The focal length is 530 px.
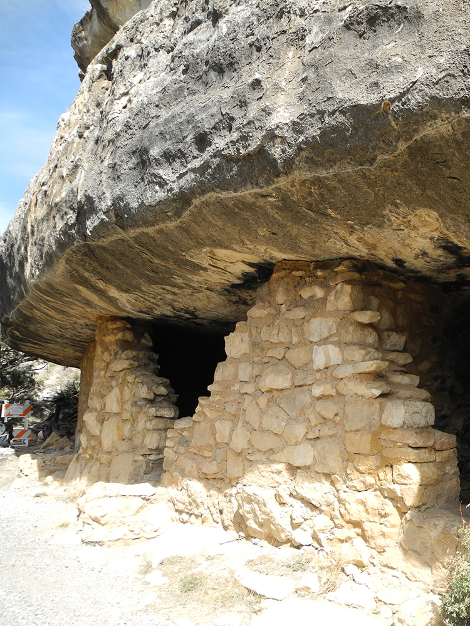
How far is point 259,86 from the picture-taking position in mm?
2414

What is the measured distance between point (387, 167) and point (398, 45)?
0.45 metres

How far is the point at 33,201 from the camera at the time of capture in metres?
4.64

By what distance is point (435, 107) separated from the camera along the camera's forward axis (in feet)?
6.15

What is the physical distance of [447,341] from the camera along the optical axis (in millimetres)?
3582

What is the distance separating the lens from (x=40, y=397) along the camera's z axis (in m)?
13.1

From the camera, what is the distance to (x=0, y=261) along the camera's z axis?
5484 mm

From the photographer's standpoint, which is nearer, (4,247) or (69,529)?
(69,529)

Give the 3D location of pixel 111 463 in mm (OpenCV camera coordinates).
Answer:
(-1097, 1343, 4703)

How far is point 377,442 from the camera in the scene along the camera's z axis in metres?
2.68

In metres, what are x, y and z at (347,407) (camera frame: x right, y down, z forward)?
(0.60, 0.50, 2.82)

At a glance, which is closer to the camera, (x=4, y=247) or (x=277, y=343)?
(x=277, y=343)

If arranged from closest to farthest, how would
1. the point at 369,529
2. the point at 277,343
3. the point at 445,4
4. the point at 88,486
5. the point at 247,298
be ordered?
the point at 445,4, the point at 369,529, the point at 277,343, the point at 247,298, the point at 88,486

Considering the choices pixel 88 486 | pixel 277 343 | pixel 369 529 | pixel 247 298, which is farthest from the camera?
pixel 88 486

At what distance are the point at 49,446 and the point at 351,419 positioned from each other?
6110 millimetres

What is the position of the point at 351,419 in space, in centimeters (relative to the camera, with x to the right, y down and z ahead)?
(61, 56, 278)

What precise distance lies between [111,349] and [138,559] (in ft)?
7.73

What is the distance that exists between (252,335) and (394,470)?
1312mm

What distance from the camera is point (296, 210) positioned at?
2.64 meters

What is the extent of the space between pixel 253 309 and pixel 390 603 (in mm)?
1880

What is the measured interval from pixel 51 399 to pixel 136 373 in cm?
764

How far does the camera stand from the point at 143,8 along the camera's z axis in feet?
18.5

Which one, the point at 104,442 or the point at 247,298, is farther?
the point at 104,442
